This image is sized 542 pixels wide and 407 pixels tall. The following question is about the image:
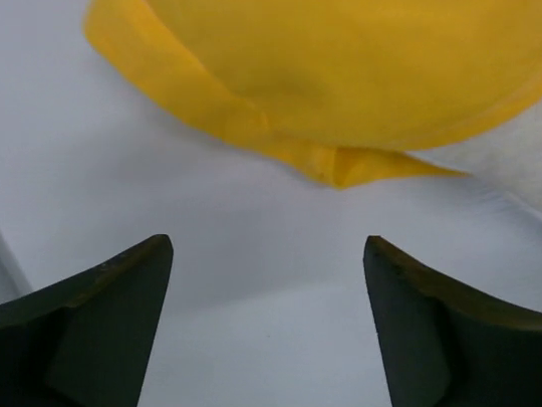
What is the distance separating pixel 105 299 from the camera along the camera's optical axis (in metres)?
0.099

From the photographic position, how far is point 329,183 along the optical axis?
0.843ft

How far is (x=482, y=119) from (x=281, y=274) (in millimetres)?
164

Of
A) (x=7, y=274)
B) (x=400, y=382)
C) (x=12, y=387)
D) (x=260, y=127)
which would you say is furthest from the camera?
(x=7, y=274)

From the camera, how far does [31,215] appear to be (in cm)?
30.2

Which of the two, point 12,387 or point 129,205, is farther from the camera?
point 129,205

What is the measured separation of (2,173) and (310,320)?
255 millimetres

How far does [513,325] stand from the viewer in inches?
2.45

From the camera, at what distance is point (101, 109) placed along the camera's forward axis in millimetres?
267

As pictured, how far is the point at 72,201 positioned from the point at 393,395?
26.2cm

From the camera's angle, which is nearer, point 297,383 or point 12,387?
point 12,387

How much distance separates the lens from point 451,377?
0.073 meters

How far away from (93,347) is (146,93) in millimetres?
189

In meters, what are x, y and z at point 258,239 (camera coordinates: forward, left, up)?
(0.278, 0.009, -0.025)

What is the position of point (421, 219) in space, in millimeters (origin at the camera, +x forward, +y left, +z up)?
(256, -99, -11)

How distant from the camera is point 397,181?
0.823ft

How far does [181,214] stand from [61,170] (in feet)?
0.307

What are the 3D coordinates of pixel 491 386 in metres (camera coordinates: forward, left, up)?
(0.060, -0.034, -0.029)

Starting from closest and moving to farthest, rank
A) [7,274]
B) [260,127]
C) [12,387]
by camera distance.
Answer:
[12,387] < [260,127] < [7,274]

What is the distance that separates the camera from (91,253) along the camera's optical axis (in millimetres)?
303

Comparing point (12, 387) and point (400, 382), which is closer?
point (12, 387)

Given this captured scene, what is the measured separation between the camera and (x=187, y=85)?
0.797ft

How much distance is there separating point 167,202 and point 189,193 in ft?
0.060
